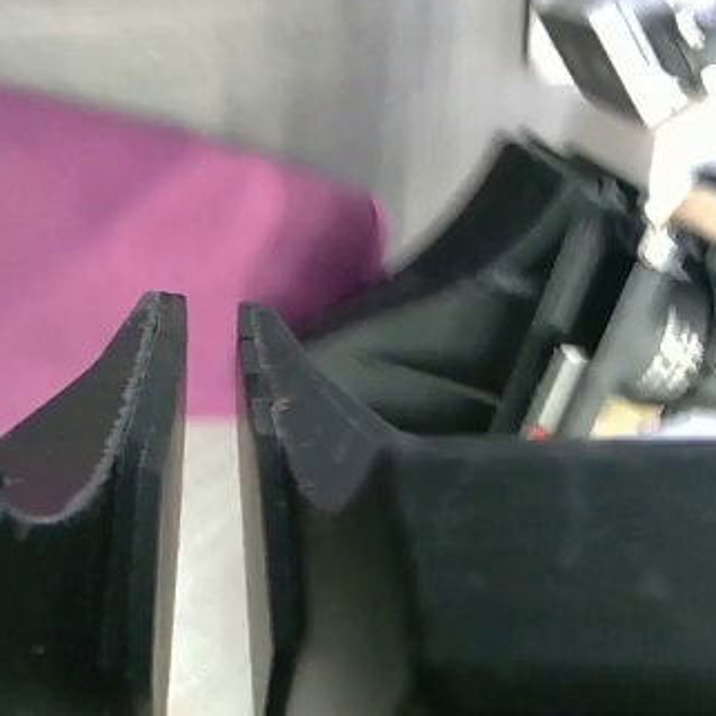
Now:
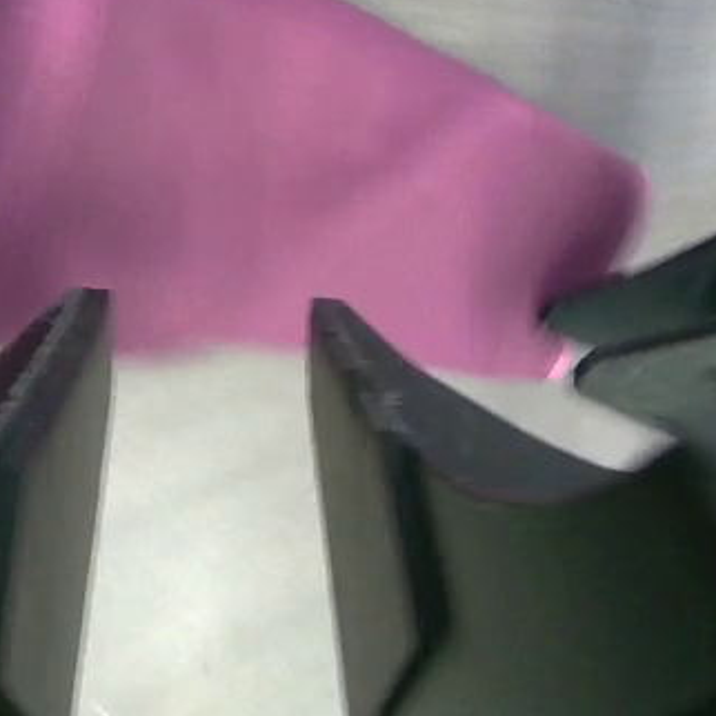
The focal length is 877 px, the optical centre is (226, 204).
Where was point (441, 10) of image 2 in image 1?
[137, 82]
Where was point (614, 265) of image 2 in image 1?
[364, 296]
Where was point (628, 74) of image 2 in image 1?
[365, 106]
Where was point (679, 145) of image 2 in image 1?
[433, 161]
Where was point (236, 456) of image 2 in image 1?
out of view
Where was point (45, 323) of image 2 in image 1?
on the gripper
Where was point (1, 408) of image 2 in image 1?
on the gripper
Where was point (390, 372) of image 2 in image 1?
on the gripper
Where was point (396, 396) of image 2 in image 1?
on the gripper
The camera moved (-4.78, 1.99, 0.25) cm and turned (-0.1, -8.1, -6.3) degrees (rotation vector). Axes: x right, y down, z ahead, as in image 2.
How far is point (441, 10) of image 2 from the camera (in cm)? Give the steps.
In image 1: (137, 82)
Lens distortion: small
Without the rotation = (137, 82) rotated by (0.1, 8.1, 6.3) degrees = (275, 79)
Shift in x = 275 - 441 = -166 px
Pixels from centre = 275 - 226 = 49 px
Depth = (focal length * move right - pixels from centre * move ahead) / shift = (877 * (-4.78) - 49 * 0.25) / (-166) = (-4192.06 - 12.25) / (-166) = -4204.31 / (-166) = 25.3 cm
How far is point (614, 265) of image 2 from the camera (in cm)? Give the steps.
In image 1: (364, 296)
Lens distortion: small
Without the rotation = (364, 296) rotated by (0.1, 8.1, 6.3) degrees = (483, 319)
Shift in x = 483 - 614 = -131 px
Pixels from centre = 483 - 226 = 257 px
Depth = (focal length * move right - pixels from centre * move ahead) / shift = (877 * (-4.78) - 257 * 0.25) / (-131) = (-4192.06 - 64.25) / (-131) = -4256.31 / (-131) = 32.5 cm
